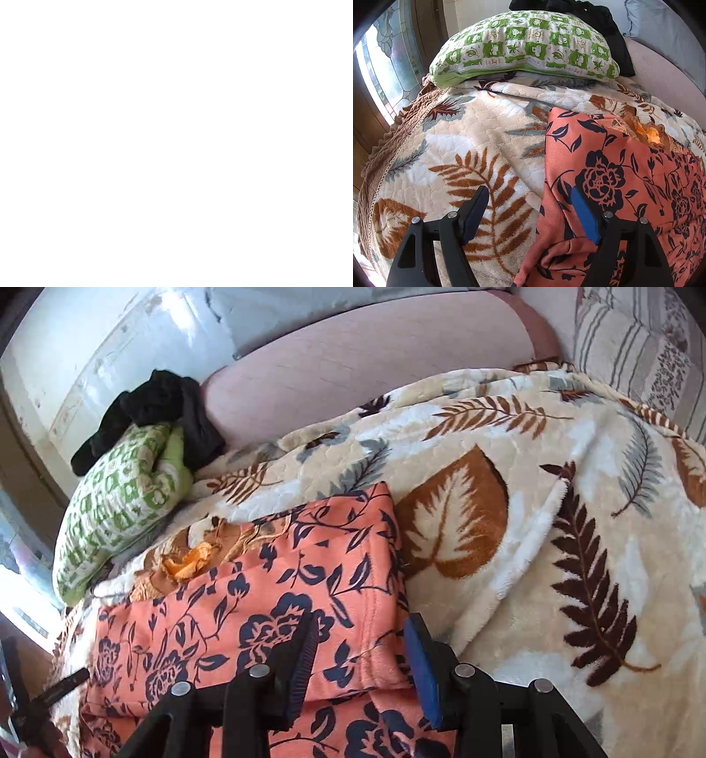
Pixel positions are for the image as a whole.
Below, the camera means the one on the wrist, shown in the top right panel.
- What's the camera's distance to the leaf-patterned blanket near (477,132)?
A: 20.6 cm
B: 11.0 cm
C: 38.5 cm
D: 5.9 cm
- A: 20.6 cm
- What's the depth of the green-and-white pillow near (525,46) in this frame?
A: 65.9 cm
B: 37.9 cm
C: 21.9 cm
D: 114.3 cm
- C: 21.9 cm
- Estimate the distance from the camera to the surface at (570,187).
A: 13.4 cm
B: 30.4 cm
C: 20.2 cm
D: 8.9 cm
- A: 13.4 cm
